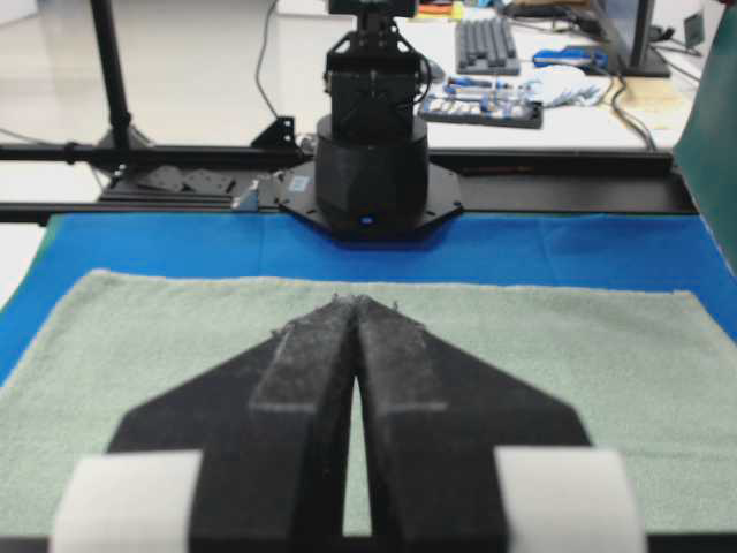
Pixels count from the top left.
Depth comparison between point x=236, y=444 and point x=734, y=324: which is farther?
It's point x=734, y=324.
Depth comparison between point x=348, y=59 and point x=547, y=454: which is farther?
It's point x=348, y=59.
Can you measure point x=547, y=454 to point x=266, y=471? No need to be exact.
Estimated: 1 inch.
